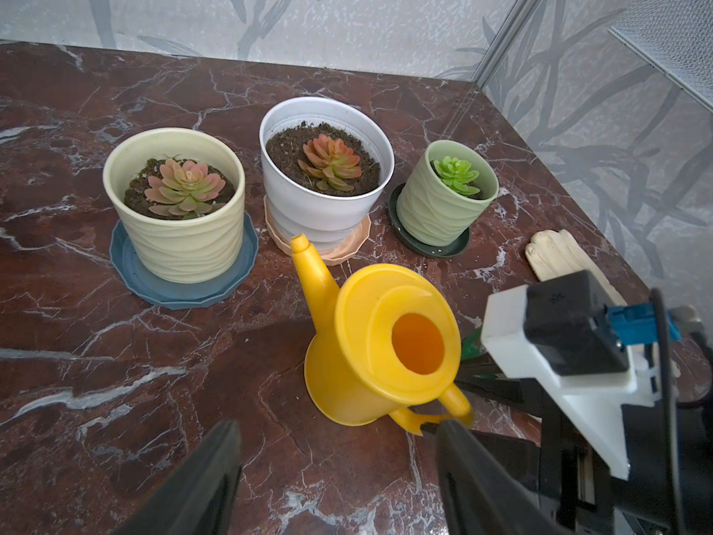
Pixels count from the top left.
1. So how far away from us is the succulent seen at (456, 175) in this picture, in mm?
Looks like 383 mm.
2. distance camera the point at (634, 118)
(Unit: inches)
About 23.3 in.
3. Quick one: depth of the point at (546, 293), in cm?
Maybe 14.3 cm.
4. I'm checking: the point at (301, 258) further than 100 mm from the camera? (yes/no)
Yes
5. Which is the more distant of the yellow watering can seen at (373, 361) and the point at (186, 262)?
the point at (186, 262)
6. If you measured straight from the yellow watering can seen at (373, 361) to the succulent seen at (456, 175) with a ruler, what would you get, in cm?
27.8 cm
